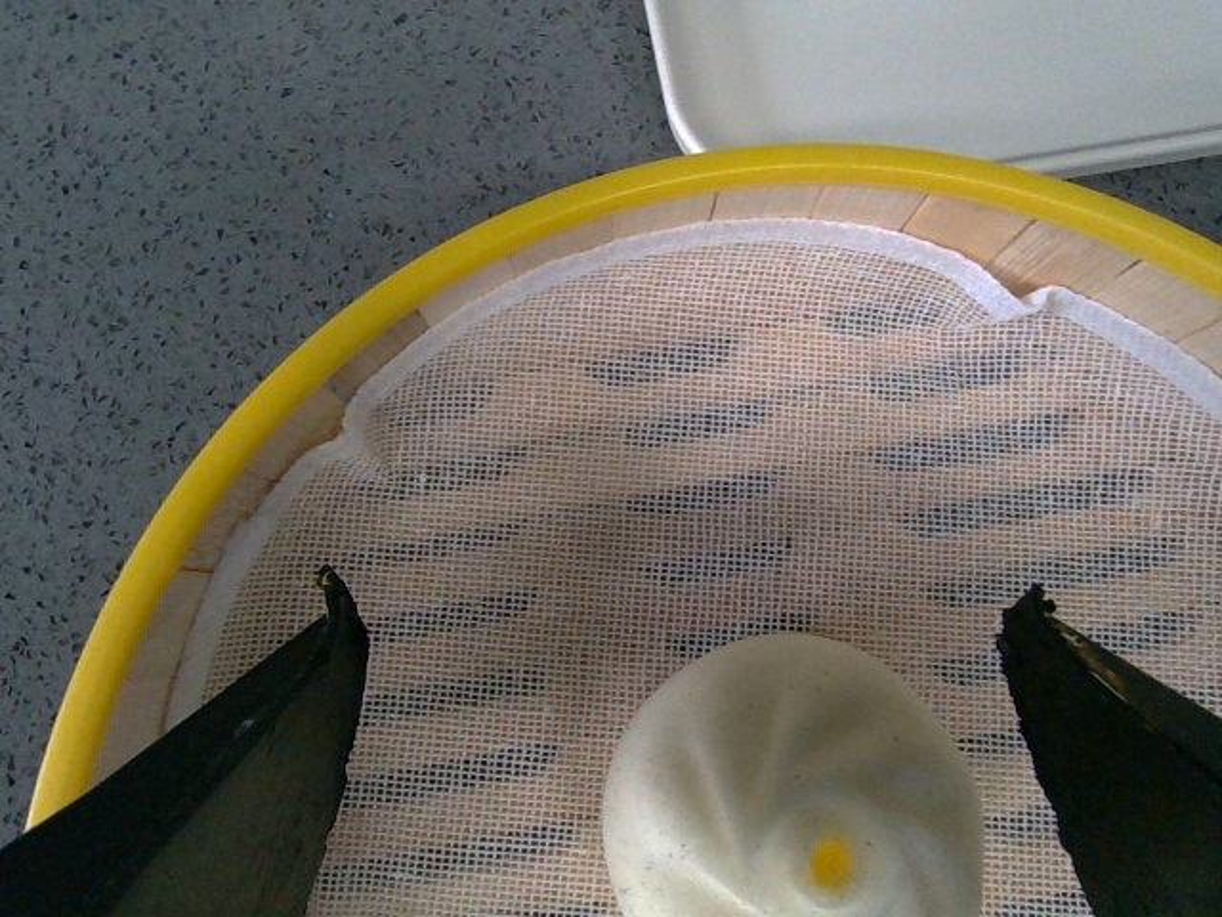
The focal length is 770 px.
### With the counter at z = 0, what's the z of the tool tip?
6.0cm

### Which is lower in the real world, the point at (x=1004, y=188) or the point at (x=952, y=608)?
the point at (x=952, y=608)

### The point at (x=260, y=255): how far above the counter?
0.0cm

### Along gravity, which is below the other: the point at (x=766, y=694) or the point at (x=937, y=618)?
the point at (x=937, y=618)

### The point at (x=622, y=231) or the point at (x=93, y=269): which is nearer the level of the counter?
the point at (x=93, y=269)

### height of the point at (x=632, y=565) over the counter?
2.3cm

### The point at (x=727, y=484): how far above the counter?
2.1cm

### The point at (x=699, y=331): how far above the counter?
2.8cm

